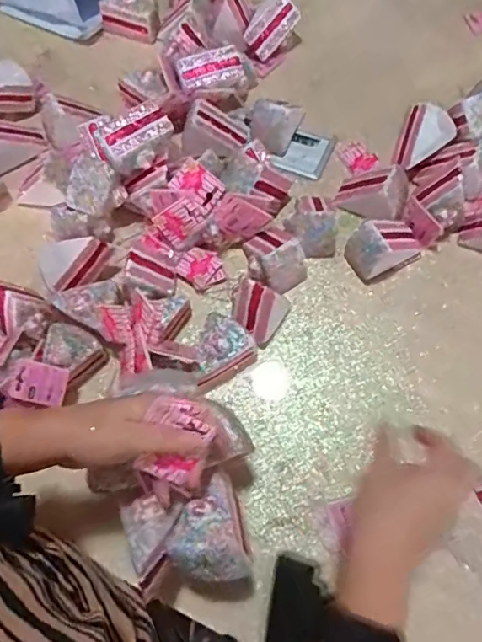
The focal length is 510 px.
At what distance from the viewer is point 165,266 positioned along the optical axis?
0.66 metres

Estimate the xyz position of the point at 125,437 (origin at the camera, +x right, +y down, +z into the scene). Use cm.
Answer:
(-8.7, 8.7, 38.0)

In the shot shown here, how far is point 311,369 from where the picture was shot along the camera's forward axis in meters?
0.62

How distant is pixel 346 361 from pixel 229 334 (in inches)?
5.99

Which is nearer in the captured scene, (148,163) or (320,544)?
(320,544)

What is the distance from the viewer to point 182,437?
0.40 meters

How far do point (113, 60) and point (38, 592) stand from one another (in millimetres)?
781

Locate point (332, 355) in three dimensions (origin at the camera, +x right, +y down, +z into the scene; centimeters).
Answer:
(11.3, 4.2, 62.7)

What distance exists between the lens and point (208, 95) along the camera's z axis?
27.83 inches

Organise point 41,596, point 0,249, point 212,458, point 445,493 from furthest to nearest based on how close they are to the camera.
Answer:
point 0,249, point 212,458, point 445,493, point 41,596

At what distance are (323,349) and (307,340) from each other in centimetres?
2.2

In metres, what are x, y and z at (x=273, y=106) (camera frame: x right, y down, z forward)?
(0.044, -0.288, 0.682)

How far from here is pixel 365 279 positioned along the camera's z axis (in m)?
0.65

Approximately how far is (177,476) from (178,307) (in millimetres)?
242

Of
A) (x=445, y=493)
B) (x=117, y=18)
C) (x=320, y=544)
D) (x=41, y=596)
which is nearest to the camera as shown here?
(x=41, y=596)

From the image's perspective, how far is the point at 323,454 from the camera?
1.914 ft

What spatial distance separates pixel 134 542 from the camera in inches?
16.83

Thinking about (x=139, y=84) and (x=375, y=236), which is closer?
(x=375, y=236)

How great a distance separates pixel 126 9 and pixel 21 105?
0.23 meters

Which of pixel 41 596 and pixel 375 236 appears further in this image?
pixel 375 236

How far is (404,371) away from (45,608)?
453 mm

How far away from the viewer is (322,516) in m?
0.56

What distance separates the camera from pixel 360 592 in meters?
0.37
